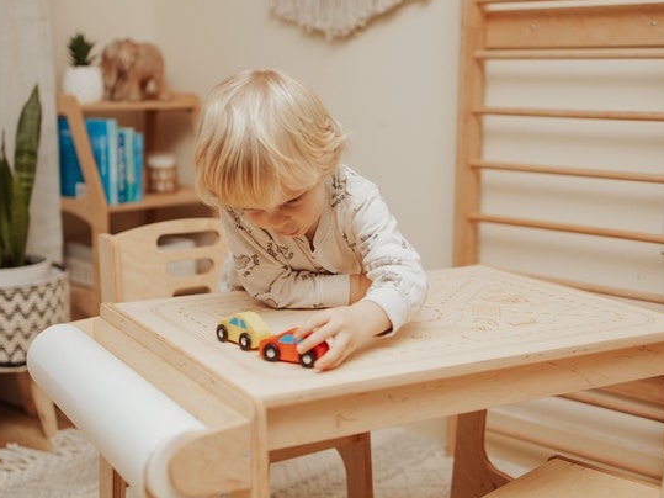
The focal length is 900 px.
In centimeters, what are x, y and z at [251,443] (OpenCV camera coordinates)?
(-10, 23, 108)

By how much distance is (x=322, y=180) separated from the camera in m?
1.45

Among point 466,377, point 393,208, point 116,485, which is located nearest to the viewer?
point 466,377

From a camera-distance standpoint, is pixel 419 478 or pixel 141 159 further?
pixel 141 159

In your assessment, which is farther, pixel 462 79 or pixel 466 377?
pixel 462 79

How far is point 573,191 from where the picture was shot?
7.48 feet

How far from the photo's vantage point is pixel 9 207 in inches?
94.8

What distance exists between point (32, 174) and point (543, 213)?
1.38m

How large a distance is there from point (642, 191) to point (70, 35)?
191 cm

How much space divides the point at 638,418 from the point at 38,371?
4.80ft

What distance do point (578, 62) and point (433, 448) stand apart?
43.2 inches

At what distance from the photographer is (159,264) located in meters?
1.81

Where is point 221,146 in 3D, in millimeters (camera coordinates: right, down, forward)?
(-165, -153, 1328)

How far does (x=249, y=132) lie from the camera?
4.32 feet

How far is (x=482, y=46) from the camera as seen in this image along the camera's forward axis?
2333 mm

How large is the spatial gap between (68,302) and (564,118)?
4.68ft

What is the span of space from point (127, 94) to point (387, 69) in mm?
863

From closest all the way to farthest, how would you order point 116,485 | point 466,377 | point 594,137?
point 466,377 < point 116,485 < point 594,137

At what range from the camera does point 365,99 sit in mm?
2654

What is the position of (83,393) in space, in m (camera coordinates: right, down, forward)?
(-0.35, 0.20, 1.26)

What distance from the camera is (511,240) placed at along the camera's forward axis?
2.41 meters

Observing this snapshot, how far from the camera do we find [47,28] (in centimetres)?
261
